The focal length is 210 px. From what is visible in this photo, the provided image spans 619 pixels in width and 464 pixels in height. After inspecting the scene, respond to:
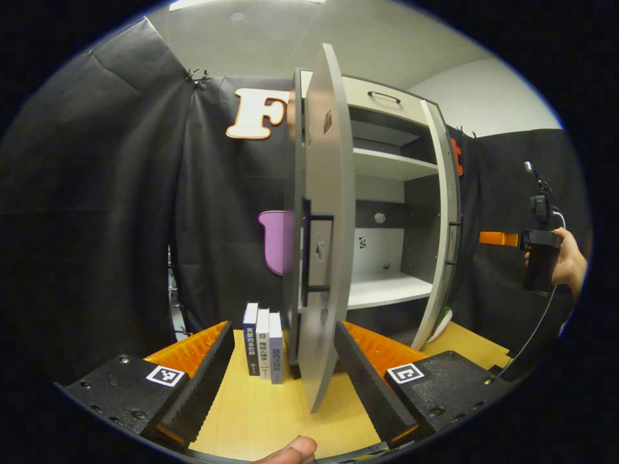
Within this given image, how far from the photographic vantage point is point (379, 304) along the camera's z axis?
52.1cm

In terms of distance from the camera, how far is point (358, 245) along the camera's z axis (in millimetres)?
785

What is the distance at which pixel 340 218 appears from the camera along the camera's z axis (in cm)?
21.2

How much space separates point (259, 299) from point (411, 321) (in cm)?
62.3

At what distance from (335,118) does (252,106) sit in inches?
26.68

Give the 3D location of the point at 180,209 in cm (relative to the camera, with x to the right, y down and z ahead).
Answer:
(-44.9, -9.5, 62.1)

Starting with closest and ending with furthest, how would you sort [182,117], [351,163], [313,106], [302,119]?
[351,163]
[313,106]
[302,119]
[182,117]

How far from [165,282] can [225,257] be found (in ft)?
0.831

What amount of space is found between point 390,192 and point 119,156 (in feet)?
3.080

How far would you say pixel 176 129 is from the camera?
0.535 m

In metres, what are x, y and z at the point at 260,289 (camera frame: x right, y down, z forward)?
(-0.189, 0.258, 0.770)

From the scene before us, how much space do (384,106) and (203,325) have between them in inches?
42.94

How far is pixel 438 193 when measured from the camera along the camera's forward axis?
617mm

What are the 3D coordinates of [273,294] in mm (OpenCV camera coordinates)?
(-142, 286, 787)

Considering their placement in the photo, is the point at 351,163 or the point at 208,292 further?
the point at 208,292

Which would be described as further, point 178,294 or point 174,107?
point 178,294

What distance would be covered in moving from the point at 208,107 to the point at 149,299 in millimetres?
853

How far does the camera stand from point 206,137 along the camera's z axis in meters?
0.642

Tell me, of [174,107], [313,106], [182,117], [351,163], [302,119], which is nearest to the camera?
[351,163]

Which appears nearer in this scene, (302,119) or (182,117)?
(302,119)

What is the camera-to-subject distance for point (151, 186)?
455mm

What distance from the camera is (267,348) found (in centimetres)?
47.1

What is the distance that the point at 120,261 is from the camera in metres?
0.345
